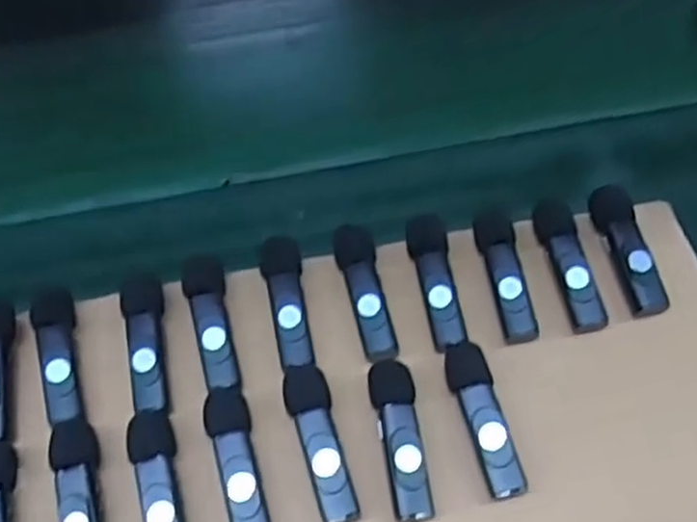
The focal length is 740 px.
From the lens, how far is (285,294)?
329 millimetres

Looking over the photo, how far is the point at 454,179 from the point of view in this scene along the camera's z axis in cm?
39.5

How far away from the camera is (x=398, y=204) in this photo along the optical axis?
385 millimetres

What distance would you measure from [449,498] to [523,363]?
0.069 metres

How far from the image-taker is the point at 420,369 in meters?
0.316

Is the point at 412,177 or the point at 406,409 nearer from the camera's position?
the point at 406,409

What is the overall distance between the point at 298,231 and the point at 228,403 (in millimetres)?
109

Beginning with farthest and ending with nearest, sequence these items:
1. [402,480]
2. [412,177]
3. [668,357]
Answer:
[412,177]
[668,357]
[402,480]

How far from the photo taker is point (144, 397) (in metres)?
0.309

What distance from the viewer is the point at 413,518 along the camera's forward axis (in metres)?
0.288

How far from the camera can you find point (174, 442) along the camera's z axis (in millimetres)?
303

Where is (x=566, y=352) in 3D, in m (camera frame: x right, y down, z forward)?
(0.095, 0.040, 0.326)

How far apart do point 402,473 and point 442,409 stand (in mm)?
34

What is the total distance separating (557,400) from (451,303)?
0.197ft

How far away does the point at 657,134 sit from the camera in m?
0.409

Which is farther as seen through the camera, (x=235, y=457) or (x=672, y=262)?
(x=672, y=262)

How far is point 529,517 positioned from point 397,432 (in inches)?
2.35

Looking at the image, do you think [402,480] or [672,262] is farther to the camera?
[672,262]

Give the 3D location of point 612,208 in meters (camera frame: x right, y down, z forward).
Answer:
(0.124, -0.025, 0.350)

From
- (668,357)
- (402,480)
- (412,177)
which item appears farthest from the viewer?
(412,177)

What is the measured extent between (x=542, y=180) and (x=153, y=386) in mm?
223

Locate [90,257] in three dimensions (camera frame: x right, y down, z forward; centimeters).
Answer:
(-13.6, -0.2, 38.6)

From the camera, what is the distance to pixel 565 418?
1.013 ft
